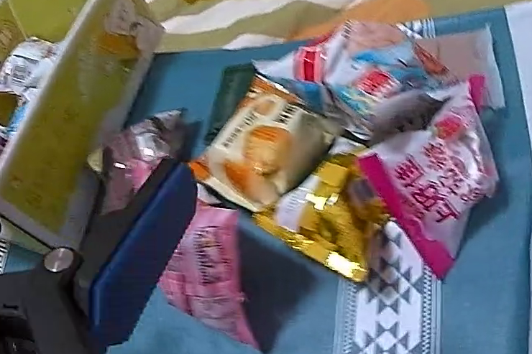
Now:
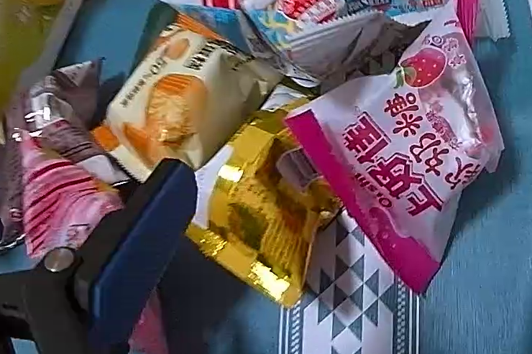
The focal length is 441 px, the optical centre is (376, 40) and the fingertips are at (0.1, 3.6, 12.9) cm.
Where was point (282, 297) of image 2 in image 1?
[352, 274]
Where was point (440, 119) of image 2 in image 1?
[457, 159]
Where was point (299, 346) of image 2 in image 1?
[353, 318]
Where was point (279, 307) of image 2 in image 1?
[340, 288]
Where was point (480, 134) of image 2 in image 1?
[483, 170]
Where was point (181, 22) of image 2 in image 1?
[260, 86]
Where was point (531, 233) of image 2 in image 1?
[517, 241]
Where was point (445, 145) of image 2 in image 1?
[461, 176]
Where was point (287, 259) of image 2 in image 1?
[357, 248]
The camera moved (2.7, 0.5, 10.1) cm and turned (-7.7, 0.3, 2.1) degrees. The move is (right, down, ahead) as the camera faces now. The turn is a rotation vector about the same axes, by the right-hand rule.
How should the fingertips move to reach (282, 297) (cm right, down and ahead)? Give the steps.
Same point in image 1: (352, 274)
Lens distortion: noticeable, but triangulation still works here
Without the rotation = (352, 274) rotated by (7.7, -0.3, -2.1) degrees = (358, 203)
Shift in y = 203 - 297 = -94 px
Pixels from centre = 203 - 40 = 163 px
Depth = (focal length × move down - pixels from centre × move ahead) / shift = (441 × 0.5 - 163 × 10.1) / (-94) = (220.5 - 1646.3) / (-94) = -1425.8 / (-94) = 15.2 cm
Right of the camera ≈ -3.8 cm
Down from the camera ≈ 10.3 cm
Offset = (right, down, depth) - fingertips = (-3.8, 10.3, 15.2) - (0.1, 3.6, 12.9) = (-3.9, 6.7, 2.3) cm
Between the fingers? no
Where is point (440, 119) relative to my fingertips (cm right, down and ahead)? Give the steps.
Same point in image 1: (457, 159)
Lens distortion: too large to triangulate
Depth ≈ 17.5 cm
Right of the camera = (x - centre x) × depth / focal length = (440 - 376) × 17.5 / 441 = 2.5 cm
Down from the camera = (y - centre y) × depth / focal length = (119 - 40) × 17.5 / 441 = 3.1 cm
Offset = (right, down, depth) - fingertips = (2.5, 3.1, 17.5) - (0.1, 3.6, 12.9) = (2.4, -0.5, 4.6) cm
Between the fingers? no
